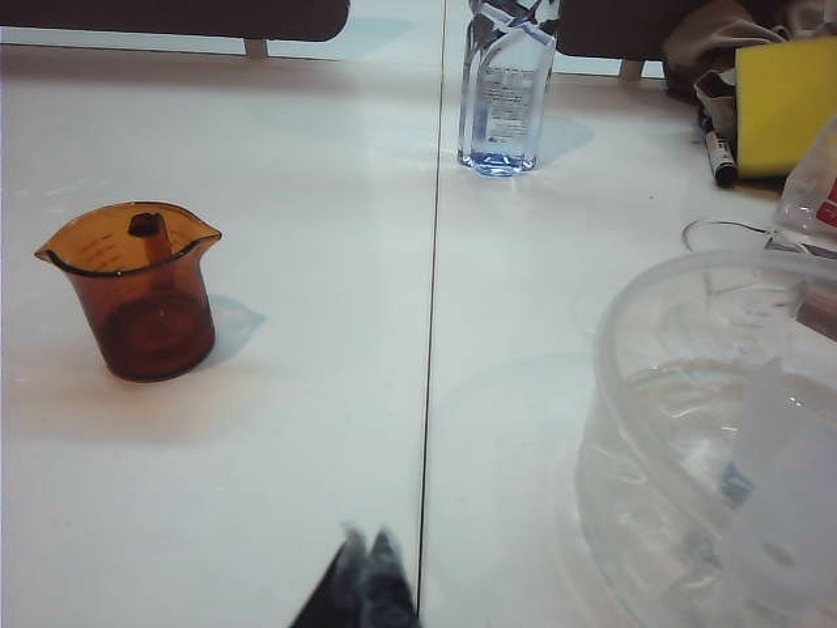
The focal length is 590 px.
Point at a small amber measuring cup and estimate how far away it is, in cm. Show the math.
Pixel: (128, 255)
Opposite edges: (104, 207), (202, 359)
Size in the image = sqrt((202 - 104)^2 + (359 - 207)^2) = 181 px
Physical size ≈ 7.9 cm
Distance from the camera = focal length * physical size / size in the image = 590 * 7.9 / 181 = 25.8 cm
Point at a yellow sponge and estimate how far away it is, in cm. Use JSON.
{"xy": [786, 81], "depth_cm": 42.5}
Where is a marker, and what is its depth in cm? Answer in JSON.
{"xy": [722, 162], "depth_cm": 43.3}
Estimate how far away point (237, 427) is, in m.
0.252
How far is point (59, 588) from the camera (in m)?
0.197
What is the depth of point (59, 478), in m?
0.230
